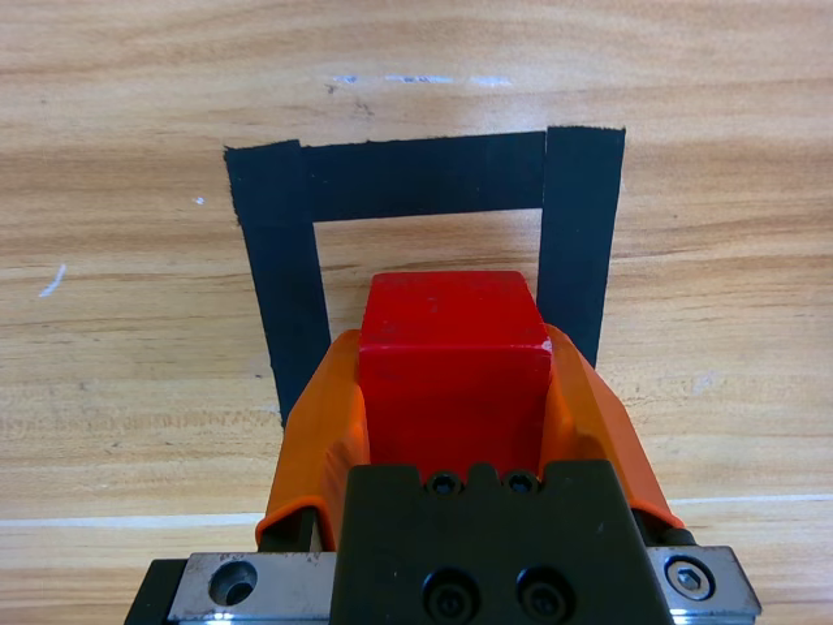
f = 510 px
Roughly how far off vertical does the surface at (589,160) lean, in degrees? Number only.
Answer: 90
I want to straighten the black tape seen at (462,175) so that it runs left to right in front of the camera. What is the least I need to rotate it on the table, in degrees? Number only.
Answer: 4
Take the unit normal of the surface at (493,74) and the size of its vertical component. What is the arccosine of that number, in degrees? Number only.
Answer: 0
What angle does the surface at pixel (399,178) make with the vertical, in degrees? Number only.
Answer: 90
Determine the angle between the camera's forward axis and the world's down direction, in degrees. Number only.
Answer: 26
